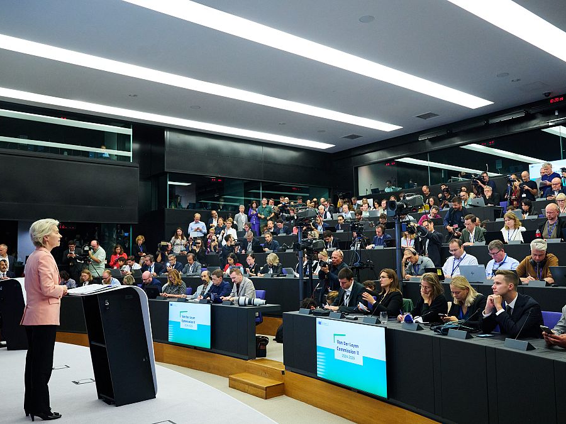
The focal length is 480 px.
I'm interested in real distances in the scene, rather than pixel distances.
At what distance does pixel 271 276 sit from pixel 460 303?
14.8 ft

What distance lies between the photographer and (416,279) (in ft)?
19.3

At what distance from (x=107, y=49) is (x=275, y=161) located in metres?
7.54

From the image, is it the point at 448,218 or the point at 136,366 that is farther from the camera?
the point at 448,218

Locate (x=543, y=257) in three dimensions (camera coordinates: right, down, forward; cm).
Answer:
(278, 48, 506)

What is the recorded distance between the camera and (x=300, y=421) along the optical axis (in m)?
4.47

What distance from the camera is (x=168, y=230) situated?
43.4 feet

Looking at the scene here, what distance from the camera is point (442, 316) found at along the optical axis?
4.15 metres

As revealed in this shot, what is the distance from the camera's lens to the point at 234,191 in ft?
48.0

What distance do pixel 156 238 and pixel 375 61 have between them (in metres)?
7.86

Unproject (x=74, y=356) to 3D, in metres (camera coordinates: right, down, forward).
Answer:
(-1.98, 1.37, 4.68)

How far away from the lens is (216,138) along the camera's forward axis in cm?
1407

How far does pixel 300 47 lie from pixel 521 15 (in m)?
3.41

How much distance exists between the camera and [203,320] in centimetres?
654

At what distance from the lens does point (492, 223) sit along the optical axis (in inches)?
313

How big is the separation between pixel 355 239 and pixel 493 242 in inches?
92.9

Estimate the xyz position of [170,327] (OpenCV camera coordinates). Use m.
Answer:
(-1.65, 1.69, 7.16)

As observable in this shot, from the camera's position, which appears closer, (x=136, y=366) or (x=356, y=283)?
(x=136, y=366)

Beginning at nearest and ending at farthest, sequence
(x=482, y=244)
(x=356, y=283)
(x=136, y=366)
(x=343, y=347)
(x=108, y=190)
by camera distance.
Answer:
(x=136, y=366) → (x=343, y=347) → (x=356, y=283) → (x=482, y=244) → (x=108, y=190)

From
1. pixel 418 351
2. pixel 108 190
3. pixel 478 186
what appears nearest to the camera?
pixel 418 351

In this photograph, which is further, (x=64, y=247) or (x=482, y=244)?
(x=64, y=247)

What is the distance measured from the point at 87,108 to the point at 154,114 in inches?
58.7

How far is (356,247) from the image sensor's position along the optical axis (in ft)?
24.3
